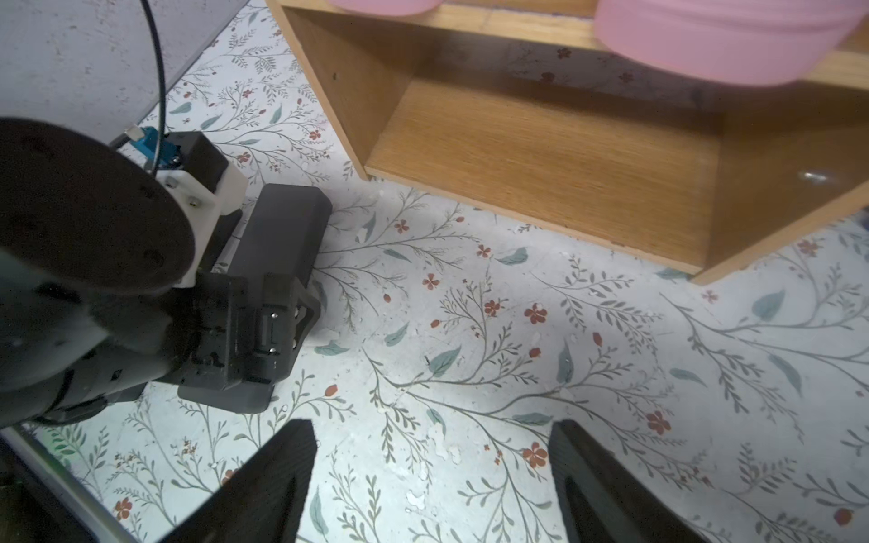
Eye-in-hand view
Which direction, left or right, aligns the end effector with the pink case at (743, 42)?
right
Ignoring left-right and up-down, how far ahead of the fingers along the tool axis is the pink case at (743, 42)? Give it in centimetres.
5.1 centimetres
